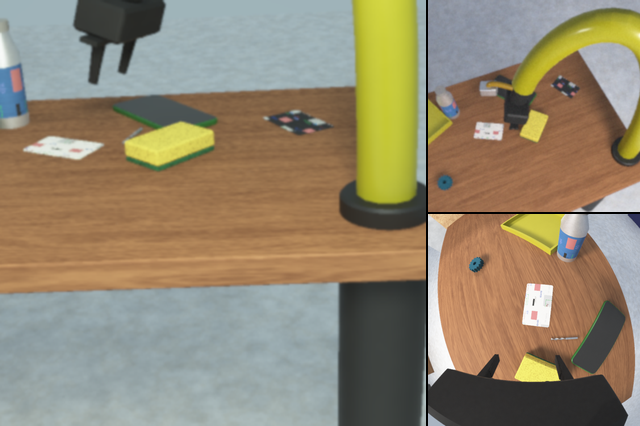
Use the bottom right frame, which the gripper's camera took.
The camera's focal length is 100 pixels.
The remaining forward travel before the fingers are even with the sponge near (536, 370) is 5cm.
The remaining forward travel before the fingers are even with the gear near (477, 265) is 14cm.
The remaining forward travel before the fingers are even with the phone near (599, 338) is 7cm.
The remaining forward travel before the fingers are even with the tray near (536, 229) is 17cm.
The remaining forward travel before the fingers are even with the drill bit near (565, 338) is 8cm.
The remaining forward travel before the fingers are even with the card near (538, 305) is 11cm.
